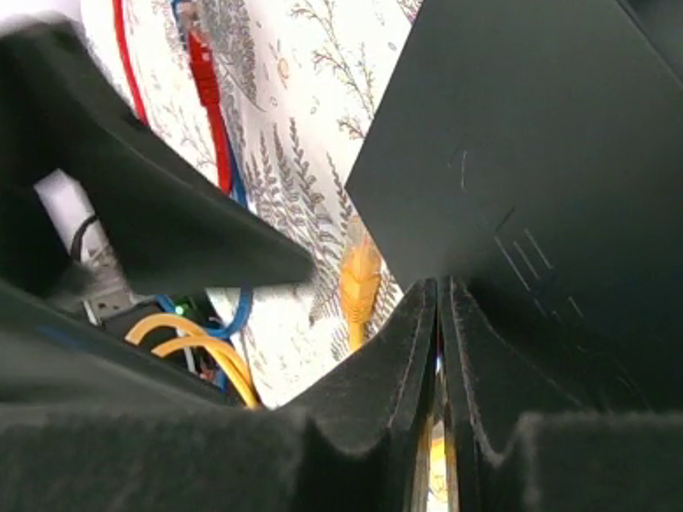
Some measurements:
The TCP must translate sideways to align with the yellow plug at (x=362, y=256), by 0.028 meters left.
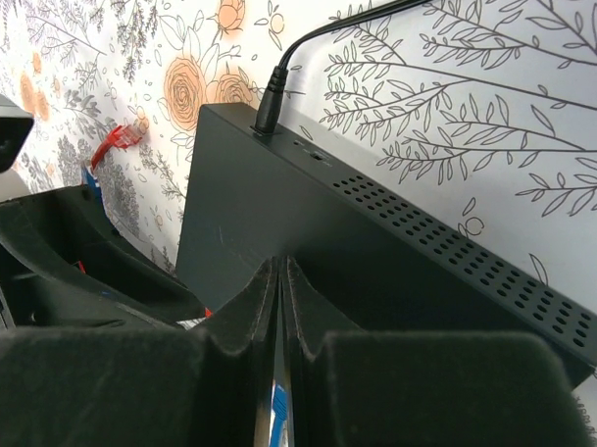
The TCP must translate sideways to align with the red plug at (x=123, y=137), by 0.101 meters left.
